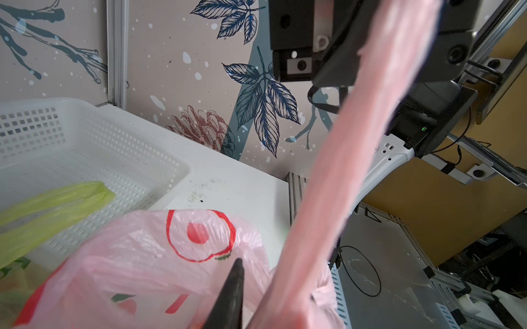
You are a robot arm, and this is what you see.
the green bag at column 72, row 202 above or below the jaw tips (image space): Above.
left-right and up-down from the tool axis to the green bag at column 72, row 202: Left 18.1 cm, down 2.5 cm.
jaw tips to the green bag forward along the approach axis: 7.8 cm.
